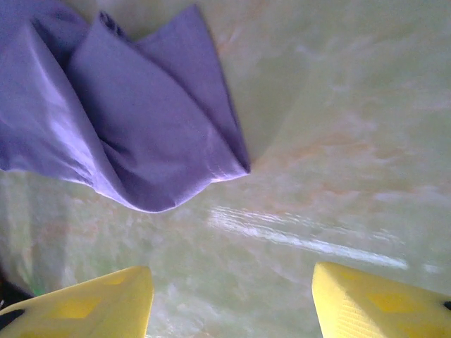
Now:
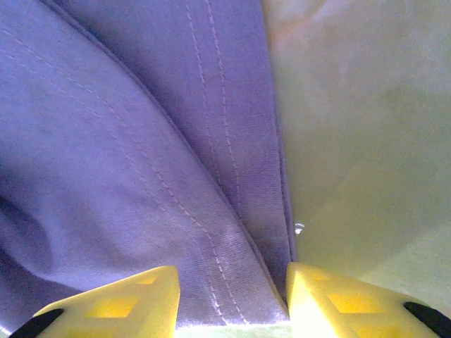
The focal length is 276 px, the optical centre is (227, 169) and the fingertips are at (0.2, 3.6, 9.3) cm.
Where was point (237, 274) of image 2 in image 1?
[216, 151]
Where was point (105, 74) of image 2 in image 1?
[158, 76]
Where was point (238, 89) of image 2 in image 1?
[207, 71]
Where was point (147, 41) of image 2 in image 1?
[173, 60]
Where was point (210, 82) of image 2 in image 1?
[196, 70]
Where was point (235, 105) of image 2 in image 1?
[207, 77]
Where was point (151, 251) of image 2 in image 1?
[180, 151]
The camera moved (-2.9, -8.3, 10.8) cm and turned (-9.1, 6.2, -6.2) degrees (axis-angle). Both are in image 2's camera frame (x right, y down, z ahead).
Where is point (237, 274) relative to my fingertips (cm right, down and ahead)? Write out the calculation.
In image 1: (216, 151)
Lens distortion: small
With the camera's turn undone = (216, 151) rotated by (9.1, -6.2, 6.2) degrees = (190, 103)
Shift in y = 103 - 274 = -171 px
Pixels from centre = 103 - 169 = -66 px
Depth = (focal length × move down - pixels from centre × move ahead) / shift = (276 × (-8.3) - (-66) × 10.8) / (-171) = (-2290.8 - (-712.8)) / (-171) = -1578 / (-171) = 9.2 cm
Right of the camera = (x - centre x) × depth / focal length = (237 - 227) × 9.2 / 276 = 0.3 cm
Down from the camera = (y - centre y) × depth / focal length = (274 - 169) × 9.2 / 276 = 3.5 cm
Offset = (right, down, depth) - fingertips = (0.3, 3.5, 9.2) - (0.2, 3.6, 9.3) = (0.1, -0.1, -0.1) cm
Between the fingers? yes
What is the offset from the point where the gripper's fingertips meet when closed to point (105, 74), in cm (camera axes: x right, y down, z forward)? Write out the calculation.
In image 1: (158, 76)
Lens distortion: small
With the camera's turn undone = (158, 76) rotated by (9.1, -6.2, 6.2) degrees = (133, 10)
Shift in y = 10 - 74 = -64 px
Pixels from centre = 10 - 169 = -159 px
Depth = (focal length × move down - pixels from centre × move ahead) / shift = (276 × (-8.3) - (-159) × 10.8) / (-64) = (-2290.8 - (-1717.2)) / (-64) = -573.6 / (-64) = 9.0 cm
Right of the camera = (x - centre x) × depth / focal length = (105 - 227) × 9.0 / 276 = -4.0 cm
Down from the camera = (y - centre y) × depth / focal length = (74 - 169) × 9.0 / 276 = -3.1 cm
Offset = (right, down, depth) - fingertips = (-4.0, -3.1, 9.0) - (0.2, 3.6, 9.3) = (-4.2, -6.7, -0.3) cm
Between the fingers? no
